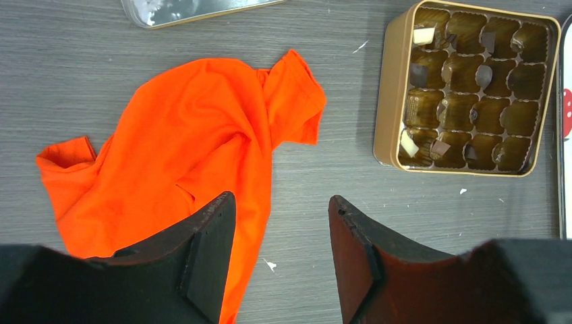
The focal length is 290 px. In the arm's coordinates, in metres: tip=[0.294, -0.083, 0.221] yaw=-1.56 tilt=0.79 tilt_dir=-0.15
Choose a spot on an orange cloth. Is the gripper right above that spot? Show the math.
Orange cloth: at (209, 117)
Spot straight below the gripper: (258, 166)
Gap right in the image ≈ -0.051 m
Gap up in the image ≈ 0.052 m
Image right, in the arm's axes = (cos(yaw), sin(yaw)) = (cos(-1.56), sin(-1.56)) = (0.011, -1.000)
Image up, in the arm's axes = (-sin(yaw), cos(yaw)) = (1.000, 0.011)
Move = gap right × image right + gap up × image up = -0.051 × (0.011, -1.000) + 0.052 × (1.000, 0.011) = (0.051, 0.052) m
Target = tip + move = (0.294, -0.083) + (0.051, 0.052) = (0.345, -0.031) m
Distance to move = √(0.051² + 0.052²) = 0.073 m
Lined up (within 0.02 m)? 0.073 ≥ 0.02, so no
